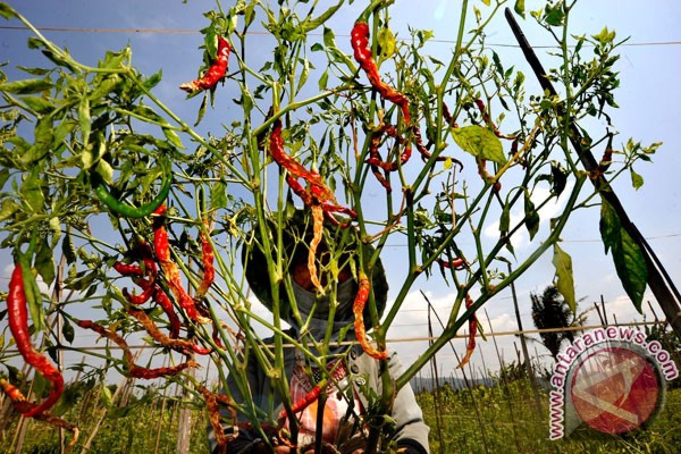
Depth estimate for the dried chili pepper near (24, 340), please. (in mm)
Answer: 467 mm
